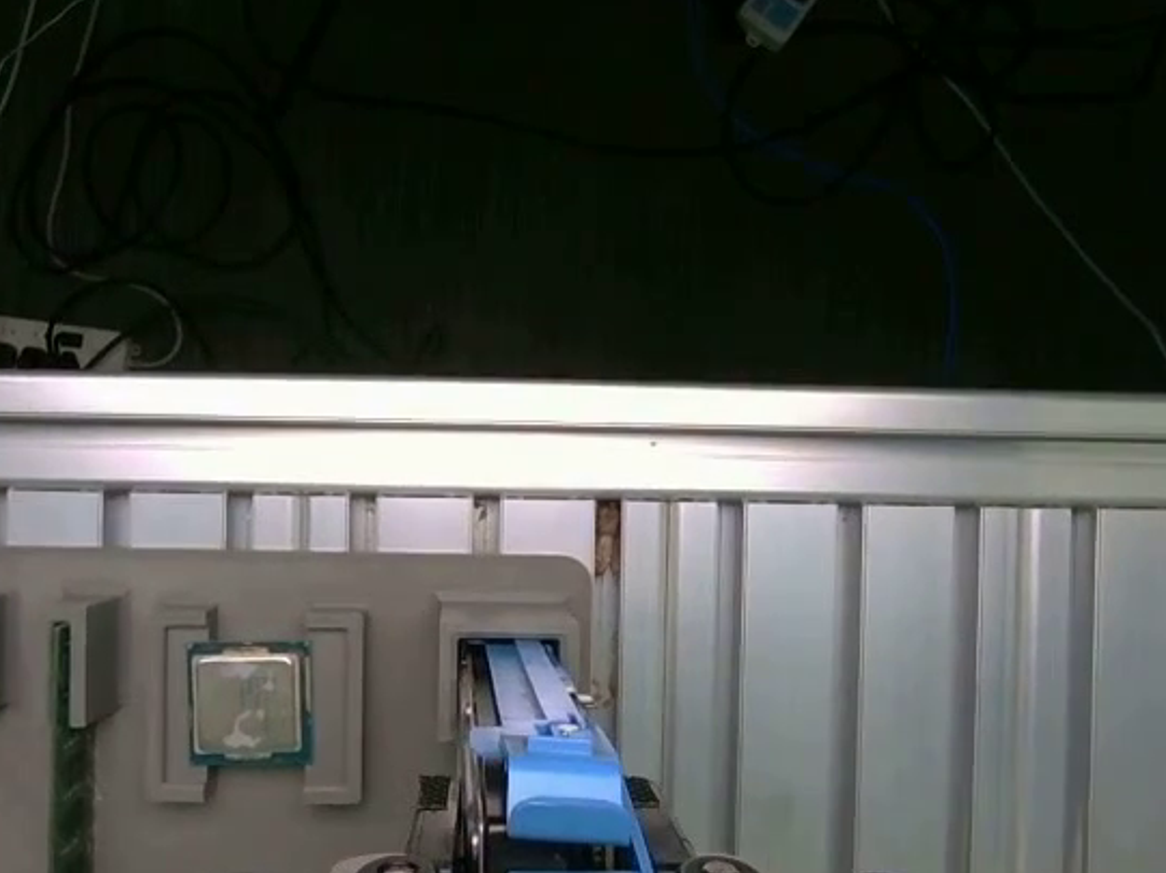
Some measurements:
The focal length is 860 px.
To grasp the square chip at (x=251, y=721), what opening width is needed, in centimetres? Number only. 3.5
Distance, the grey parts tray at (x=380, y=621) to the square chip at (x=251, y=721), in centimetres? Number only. 4.8
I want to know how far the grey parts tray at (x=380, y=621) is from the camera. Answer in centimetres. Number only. 26.6
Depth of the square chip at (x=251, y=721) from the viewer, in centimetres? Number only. 25.4
